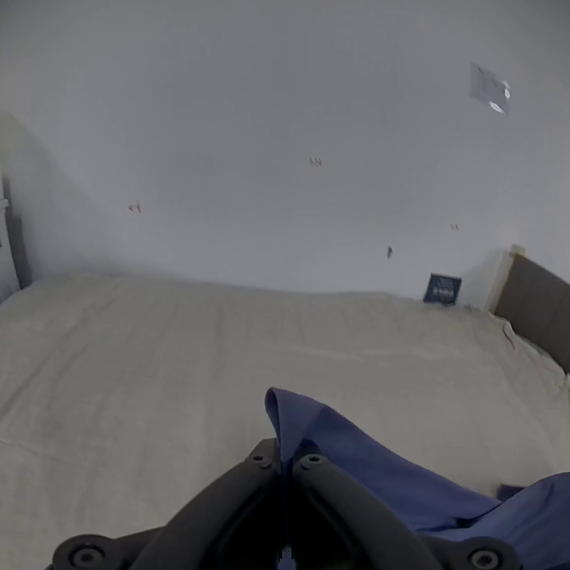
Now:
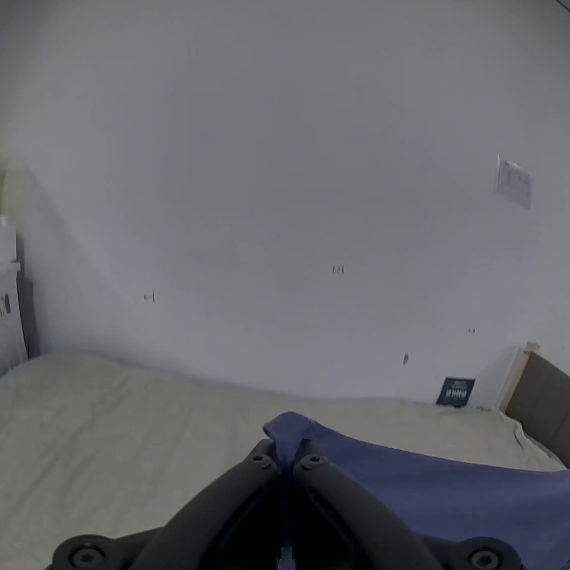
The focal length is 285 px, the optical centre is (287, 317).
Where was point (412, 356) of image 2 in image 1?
[396, 250]
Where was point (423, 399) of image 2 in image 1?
[410, 296]
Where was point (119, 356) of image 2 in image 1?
[108, 271]
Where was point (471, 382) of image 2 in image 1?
[458, 281]
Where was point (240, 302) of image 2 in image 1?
[222, 199]
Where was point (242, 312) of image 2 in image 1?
[224, 209]
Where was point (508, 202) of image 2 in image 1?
[485, 107]
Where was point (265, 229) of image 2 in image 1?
[243, 128]
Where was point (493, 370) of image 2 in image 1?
[479, 271]
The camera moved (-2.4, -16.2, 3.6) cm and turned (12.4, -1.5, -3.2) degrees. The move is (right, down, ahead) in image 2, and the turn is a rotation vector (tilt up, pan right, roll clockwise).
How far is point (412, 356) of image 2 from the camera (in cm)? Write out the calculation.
In image 1: (396, 250)
Lens distortion: too large to triangulate
Depth by eye ≈ 103.5 cm
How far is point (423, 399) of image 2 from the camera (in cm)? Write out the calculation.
In image 1: (410, 296)
Lens distortion: too large to triangulate
Depth by eye ≈ 109.6 cm
